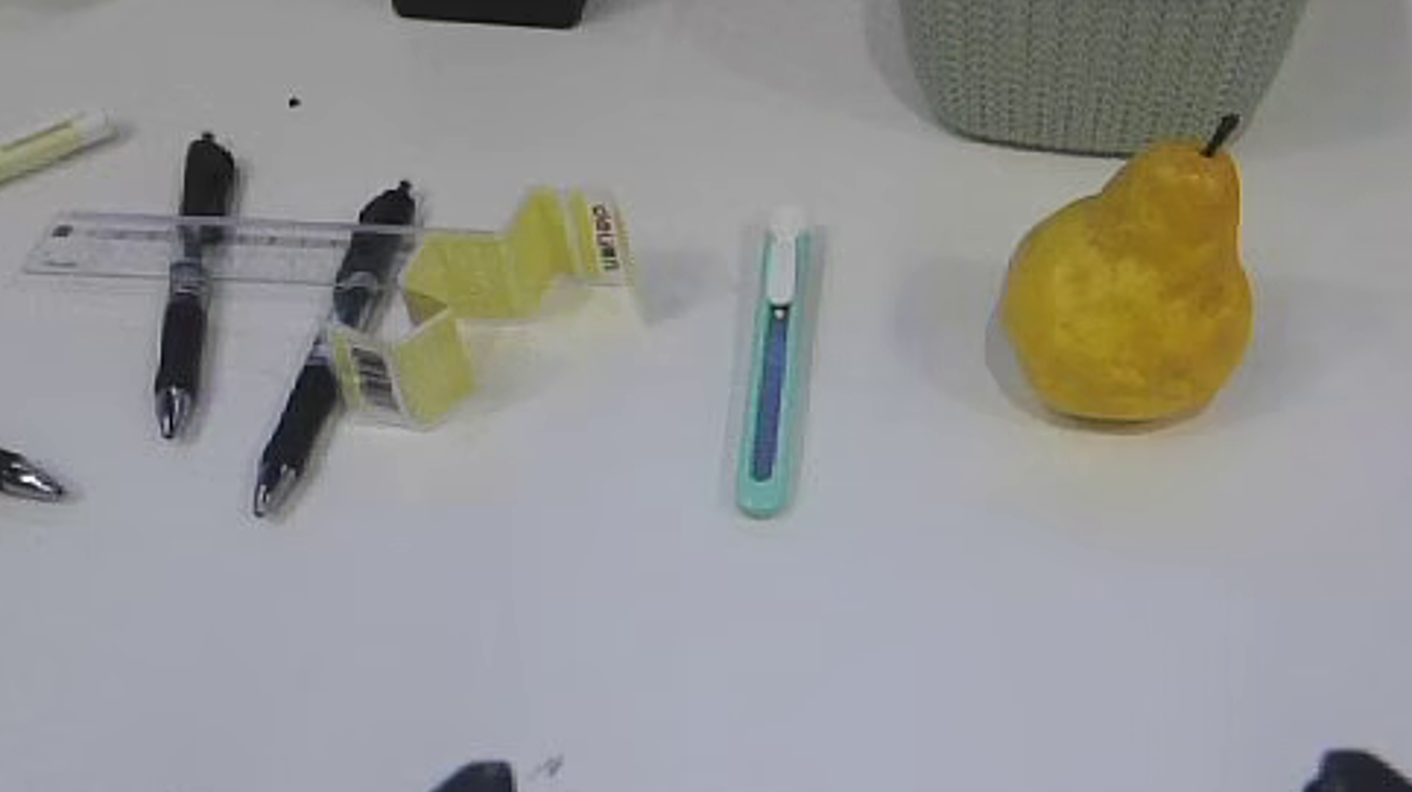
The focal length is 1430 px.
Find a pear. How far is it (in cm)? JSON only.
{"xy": [1126, 296], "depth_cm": 40.3}
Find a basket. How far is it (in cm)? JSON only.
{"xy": [1106, 1], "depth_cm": 46.4}
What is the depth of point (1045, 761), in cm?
37.0
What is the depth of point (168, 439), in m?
0.433
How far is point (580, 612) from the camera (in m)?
0.397
